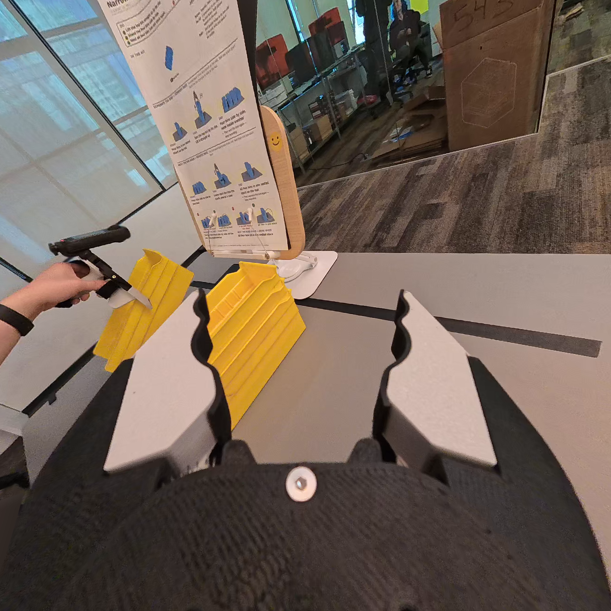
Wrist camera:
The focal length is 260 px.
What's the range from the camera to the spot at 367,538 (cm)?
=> Its depth is about 4.3 cm.
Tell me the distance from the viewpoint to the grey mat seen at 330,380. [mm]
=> Roughly 409 mm from the viewpoint.
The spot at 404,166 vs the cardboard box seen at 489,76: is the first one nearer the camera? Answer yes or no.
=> no
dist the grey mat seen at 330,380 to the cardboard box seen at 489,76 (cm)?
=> About 256.5 cm.
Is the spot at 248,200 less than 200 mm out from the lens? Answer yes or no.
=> no
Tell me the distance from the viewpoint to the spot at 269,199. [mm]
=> I'd estimate 439 mm.
